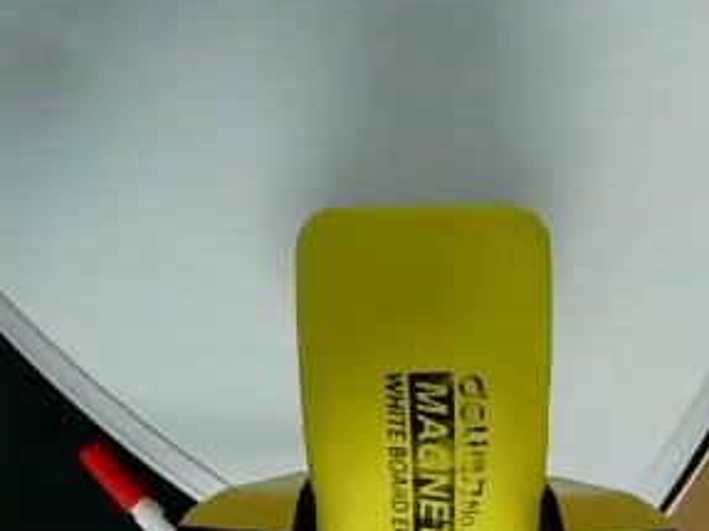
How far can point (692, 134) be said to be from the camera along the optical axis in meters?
0.200

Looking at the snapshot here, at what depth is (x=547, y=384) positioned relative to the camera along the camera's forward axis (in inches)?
3.65

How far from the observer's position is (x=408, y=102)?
0.213 meters

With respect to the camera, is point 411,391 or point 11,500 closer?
point 411,391

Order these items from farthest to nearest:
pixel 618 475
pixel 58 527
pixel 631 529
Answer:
pixel 58 527 > pixel 618 475 > pixel 631 529

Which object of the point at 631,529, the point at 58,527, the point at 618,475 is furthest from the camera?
the point at 58,527

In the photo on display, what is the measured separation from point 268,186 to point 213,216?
1.07 inches

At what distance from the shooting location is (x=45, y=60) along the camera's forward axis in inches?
9.14

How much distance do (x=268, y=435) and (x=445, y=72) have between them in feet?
0.571

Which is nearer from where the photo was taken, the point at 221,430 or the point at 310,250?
the point at 310,250

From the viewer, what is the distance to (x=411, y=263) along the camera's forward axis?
0.313ft

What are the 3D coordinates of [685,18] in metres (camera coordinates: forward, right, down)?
(0.201, 0.162, -0.126)

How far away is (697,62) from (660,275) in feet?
0.360

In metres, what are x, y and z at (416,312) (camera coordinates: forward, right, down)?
(0.095, 0.011, 0.009)

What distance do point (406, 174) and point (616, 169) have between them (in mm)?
93

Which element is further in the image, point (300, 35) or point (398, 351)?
point (300, 35)

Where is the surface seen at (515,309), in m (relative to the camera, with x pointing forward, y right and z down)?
(0.093, 0.030, 0.008)

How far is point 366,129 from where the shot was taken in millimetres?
214

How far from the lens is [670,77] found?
0.661 ft

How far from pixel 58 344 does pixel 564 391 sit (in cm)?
23.8

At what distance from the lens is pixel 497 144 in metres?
0.209

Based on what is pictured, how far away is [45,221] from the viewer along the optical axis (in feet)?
0.751
